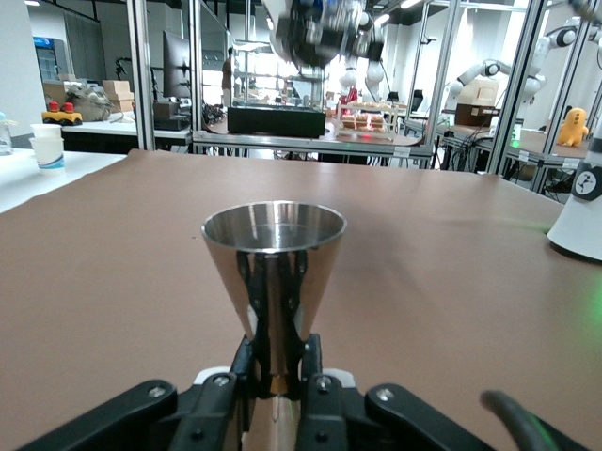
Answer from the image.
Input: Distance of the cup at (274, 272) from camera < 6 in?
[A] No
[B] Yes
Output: [B] Yes
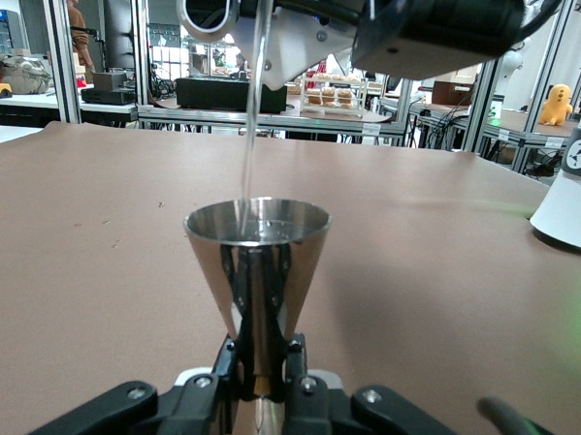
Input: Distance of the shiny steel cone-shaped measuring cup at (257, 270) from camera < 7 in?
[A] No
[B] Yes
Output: [B] Yes
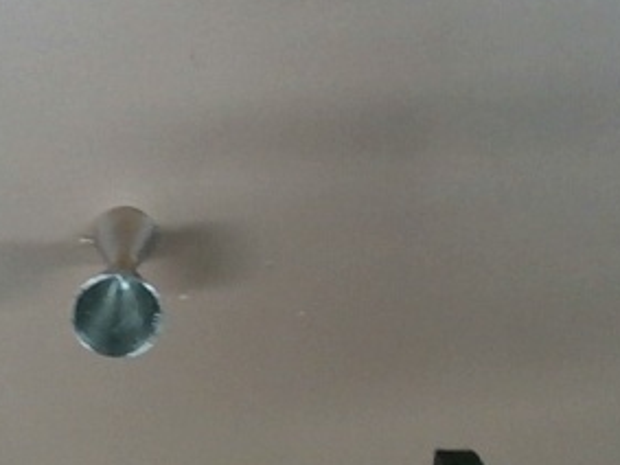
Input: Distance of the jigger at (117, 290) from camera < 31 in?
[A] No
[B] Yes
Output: [B] Yes
